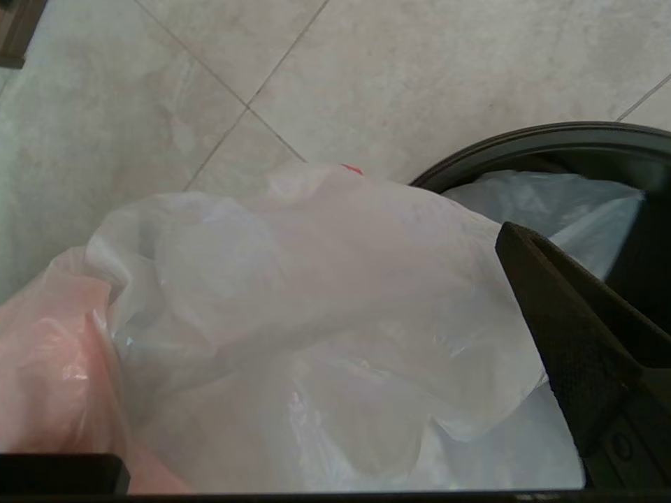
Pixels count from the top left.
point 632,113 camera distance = 45.4 cm.
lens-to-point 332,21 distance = 49.1 cm.
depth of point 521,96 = 47.0 cm.
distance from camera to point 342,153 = 52.8 cm.
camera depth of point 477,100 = 48.1 cm.
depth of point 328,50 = 50.1 cm.
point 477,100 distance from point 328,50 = 16.9 cm.
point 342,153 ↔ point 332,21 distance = 14.2 cm.
